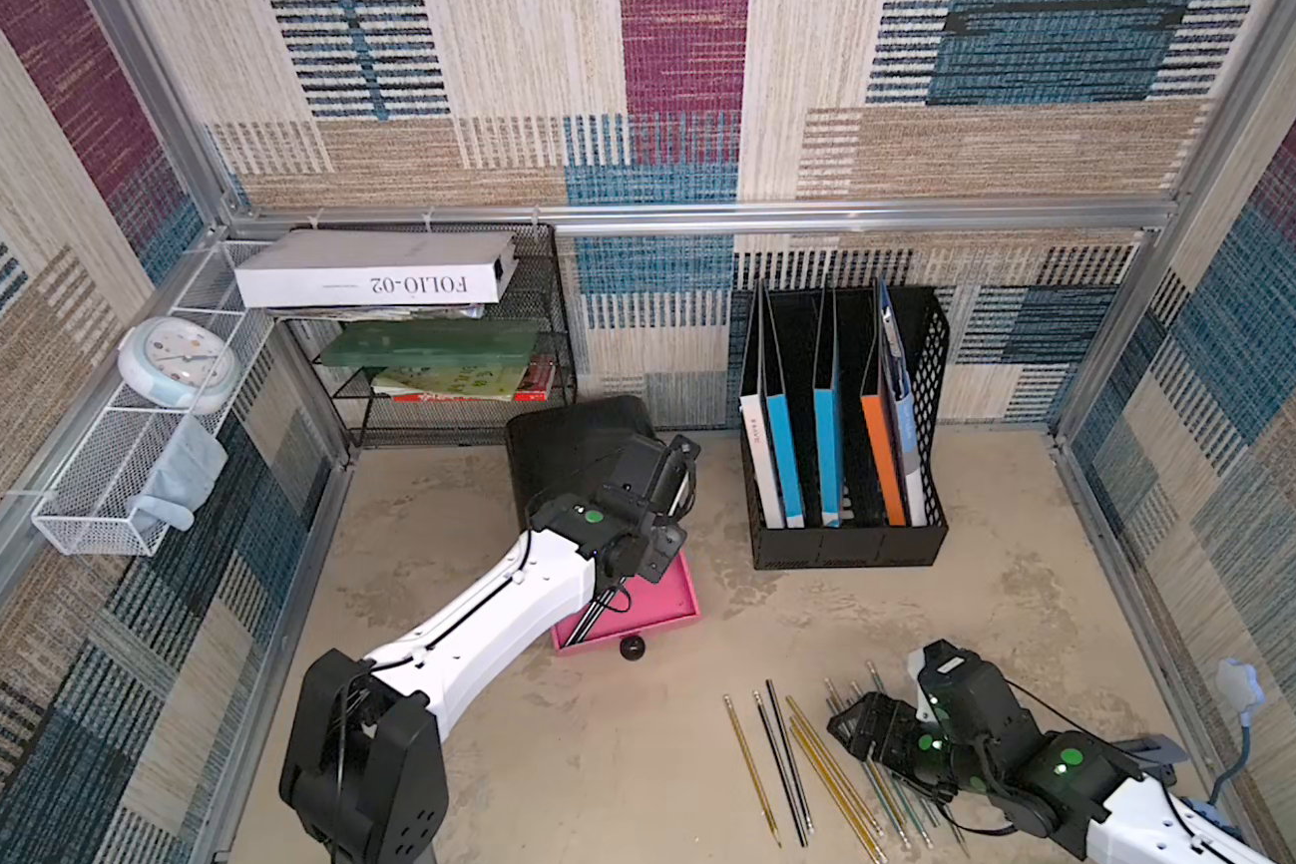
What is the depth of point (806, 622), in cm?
101.5
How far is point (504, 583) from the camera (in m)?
0.552
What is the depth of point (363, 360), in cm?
94.1
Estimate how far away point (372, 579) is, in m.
1.069
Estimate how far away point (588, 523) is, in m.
0.616
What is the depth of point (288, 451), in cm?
112.8
